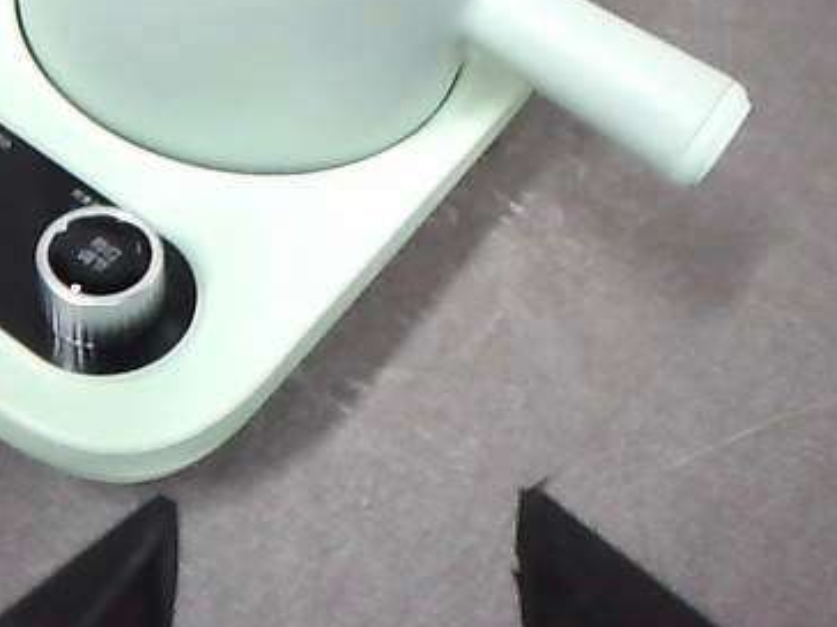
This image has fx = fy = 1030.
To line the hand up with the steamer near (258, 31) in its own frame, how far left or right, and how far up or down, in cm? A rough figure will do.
To line the gripper up with the steamer near (258, 31) in its own frame, it should move 2 cm to the left and 3 cm up.
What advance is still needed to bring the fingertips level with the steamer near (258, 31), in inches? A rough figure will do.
Along the gripper's pointing direction, the steamer near (258, 31) lies ahead of the fingertips by 7 in.
